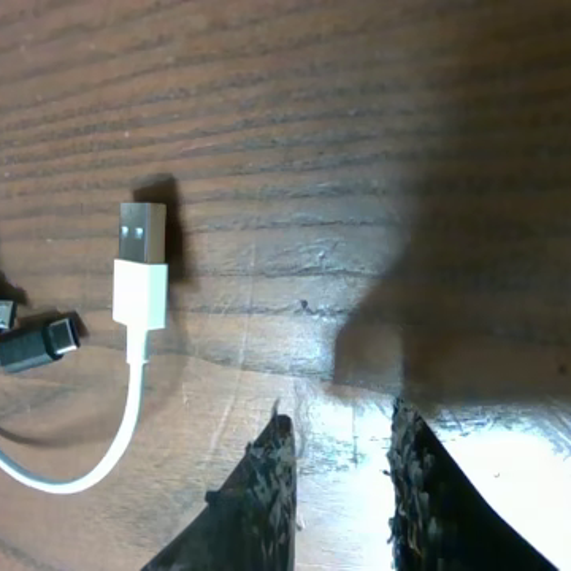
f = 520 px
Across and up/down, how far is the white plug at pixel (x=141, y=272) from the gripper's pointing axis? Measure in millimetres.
Left by 39 mm, up by 29 mm.
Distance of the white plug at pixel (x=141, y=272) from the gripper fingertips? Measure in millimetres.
Around 56 mm.
